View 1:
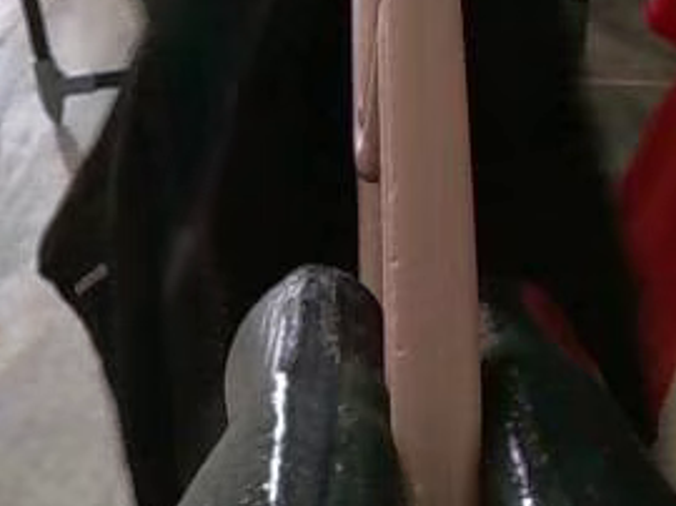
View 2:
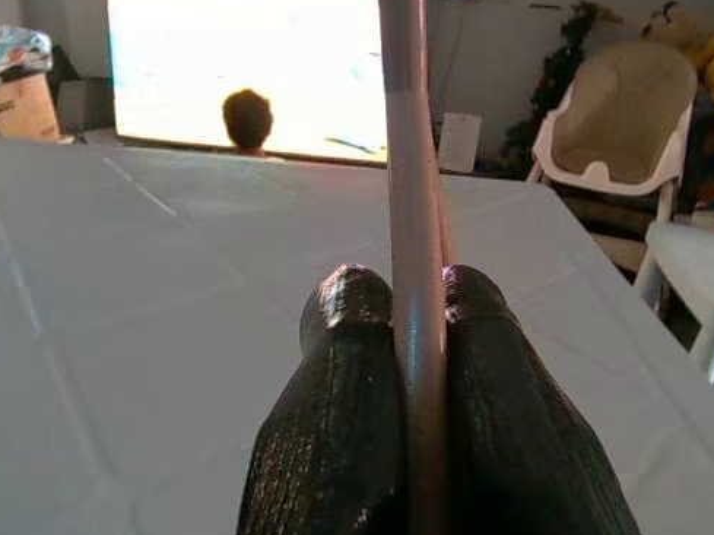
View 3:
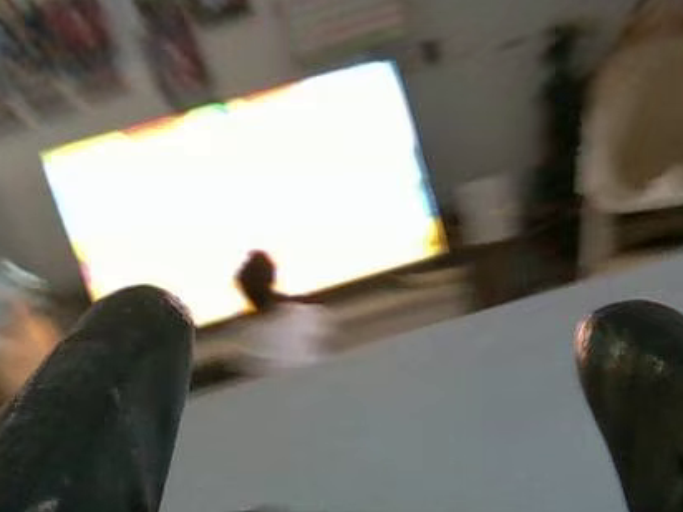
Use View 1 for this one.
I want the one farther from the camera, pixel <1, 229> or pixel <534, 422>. pixel <1, 229>
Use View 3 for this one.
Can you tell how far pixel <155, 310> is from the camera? I'd estimate 3.5 inches.
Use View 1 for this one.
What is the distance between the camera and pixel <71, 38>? Around 43.1 inches.
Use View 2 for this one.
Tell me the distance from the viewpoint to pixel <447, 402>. 2.8 inches from the camera.
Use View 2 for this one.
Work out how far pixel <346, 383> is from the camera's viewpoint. Looks like 2.6 inches.
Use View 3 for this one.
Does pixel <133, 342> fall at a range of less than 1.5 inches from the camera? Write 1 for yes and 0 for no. 0
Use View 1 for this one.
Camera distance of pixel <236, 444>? Estimated at 2.6 inches.
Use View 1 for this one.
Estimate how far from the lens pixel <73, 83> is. Approximately 39.4 inches.
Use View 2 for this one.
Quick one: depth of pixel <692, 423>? The depth is 14.6 inches.
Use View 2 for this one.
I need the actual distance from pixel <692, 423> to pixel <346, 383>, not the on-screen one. That's roughly 15.0 inches.
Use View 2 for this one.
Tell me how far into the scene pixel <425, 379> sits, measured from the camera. About 2.8 inches from the camera.
